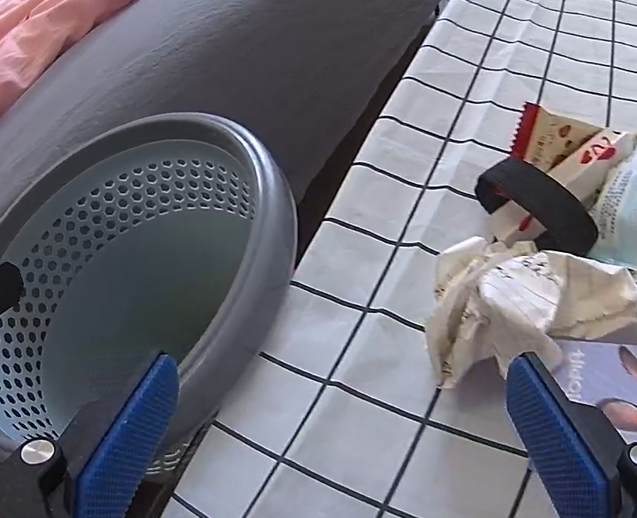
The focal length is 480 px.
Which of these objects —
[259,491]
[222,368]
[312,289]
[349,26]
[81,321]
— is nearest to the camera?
[259,491]

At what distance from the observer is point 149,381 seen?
9.9cm

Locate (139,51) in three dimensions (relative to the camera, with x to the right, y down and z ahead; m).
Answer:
(-0.182, -0.204, 0.420)

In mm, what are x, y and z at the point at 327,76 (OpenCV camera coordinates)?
(10, -238, 593)

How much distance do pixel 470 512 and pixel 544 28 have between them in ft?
1.111

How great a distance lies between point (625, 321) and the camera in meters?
0.147

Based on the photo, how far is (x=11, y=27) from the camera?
1.669ft

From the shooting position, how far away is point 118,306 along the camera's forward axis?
42.6cm

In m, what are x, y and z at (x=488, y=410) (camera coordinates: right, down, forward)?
(0.067, 0.062, 0.176)

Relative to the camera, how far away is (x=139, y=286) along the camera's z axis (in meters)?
0.431

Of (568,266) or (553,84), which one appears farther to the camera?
(553,84)

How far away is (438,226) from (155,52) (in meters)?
0.346

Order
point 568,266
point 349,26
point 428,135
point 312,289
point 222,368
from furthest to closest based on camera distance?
1. point 349,26
2. point 428,135
3. point 312,289
4. point 222,368
5. point 568,266

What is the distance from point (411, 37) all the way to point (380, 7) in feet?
0.418

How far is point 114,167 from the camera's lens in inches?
14.12

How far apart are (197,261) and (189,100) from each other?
6.20 inches

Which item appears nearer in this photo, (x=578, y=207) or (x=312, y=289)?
(x=578, y=207)

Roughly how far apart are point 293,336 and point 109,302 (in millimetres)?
271

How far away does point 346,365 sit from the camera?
0.666 ft

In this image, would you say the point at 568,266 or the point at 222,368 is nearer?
the point at 568,266

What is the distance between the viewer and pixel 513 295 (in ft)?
0.471

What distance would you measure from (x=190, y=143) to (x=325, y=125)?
1.059 ft

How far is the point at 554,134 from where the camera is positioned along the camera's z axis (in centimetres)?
20.3
